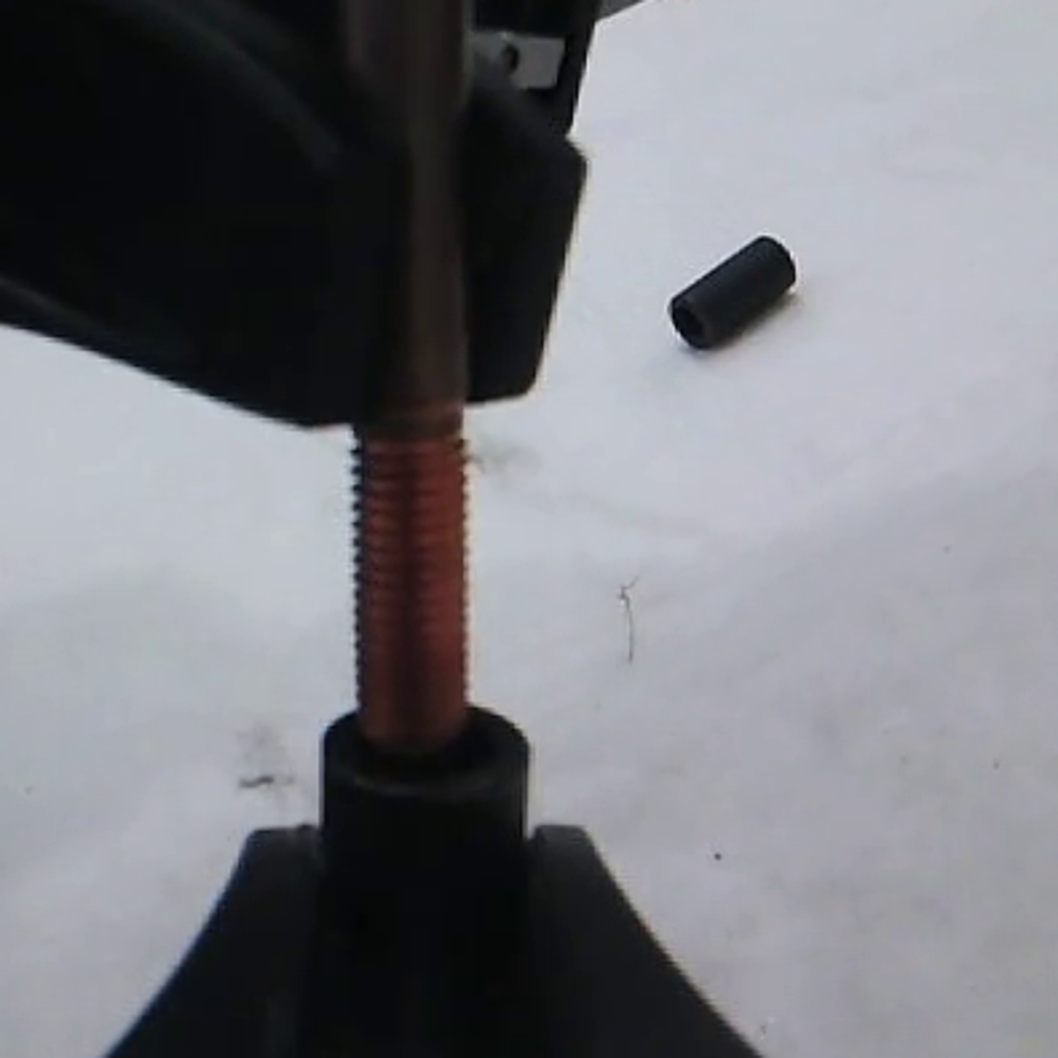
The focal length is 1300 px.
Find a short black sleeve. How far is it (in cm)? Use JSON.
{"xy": [735, 290], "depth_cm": 37.1}
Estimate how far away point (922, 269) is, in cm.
37.8
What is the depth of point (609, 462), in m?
0.359
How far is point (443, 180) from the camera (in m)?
0.091
